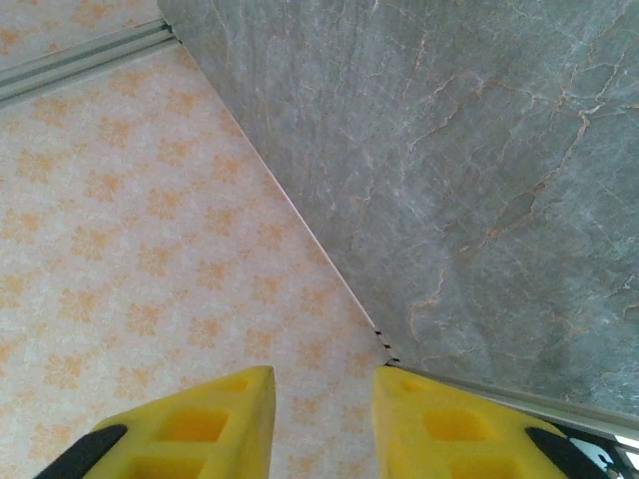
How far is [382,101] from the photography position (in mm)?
340

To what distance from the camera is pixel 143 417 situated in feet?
0.217

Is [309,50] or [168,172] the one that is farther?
[168,172]

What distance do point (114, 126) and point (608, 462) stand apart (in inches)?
30.83

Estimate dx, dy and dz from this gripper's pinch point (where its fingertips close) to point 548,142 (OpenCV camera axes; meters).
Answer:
(0.143, -0.095, 0.153)

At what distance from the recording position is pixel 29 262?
0.568 m

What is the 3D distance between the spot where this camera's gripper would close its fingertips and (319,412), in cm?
64.6

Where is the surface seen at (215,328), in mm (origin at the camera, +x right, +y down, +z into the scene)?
(-179, 153, 643)

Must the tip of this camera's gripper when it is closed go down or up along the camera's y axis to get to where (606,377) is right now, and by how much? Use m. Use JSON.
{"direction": "down", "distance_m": 0.080}

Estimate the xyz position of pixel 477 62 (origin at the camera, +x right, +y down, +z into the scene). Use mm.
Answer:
(101, -114, 254)

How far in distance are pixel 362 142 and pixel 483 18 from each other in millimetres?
175

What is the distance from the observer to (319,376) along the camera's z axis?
69.1 cm

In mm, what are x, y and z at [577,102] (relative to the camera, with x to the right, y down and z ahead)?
(145, -76, 220)

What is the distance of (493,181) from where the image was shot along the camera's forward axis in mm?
296

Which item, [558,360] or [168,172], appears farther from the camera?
[168,172]

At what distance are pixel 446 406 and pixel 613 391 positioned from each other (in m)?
0.342

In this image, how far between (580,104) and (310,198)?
382mm

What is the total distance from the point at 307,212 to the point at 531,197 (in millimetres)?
367

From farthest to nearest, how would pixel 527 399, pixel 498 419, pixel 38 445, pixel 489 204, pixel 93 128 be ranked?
pixel 93 128, pixel 38 445, pixel 527 399, pixel 489 204, pixel 498 419

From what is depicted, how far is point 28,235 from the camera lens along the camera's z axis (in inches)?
22.60

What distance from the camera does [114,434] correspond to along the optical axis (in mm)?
61

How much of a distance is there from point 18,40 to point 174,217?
0.321 meters

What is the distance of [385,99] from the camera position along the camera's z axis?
0.338 meters

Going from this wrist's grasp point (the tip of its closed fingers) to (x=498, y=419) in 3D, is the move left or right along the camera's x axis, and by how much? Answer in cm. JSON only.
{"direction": "right", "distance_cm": 2.9}

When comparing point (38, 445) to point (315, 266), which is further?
point (315, 266)

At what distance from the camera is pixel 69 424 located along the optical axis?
55.0 cm

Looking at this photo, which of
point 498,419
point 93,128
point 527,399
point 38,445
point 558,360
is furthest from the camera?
point 93,128
